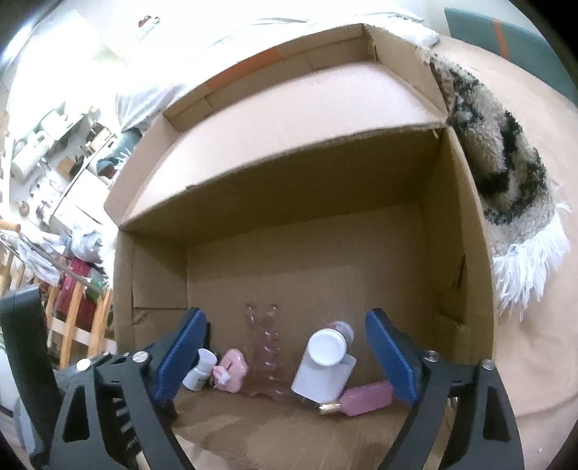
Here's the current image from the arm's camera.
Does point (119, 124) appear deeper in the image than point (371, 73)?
Yes.
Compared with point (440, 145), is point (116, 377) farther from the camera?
No.
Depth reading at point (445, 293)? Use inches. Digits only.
4.9
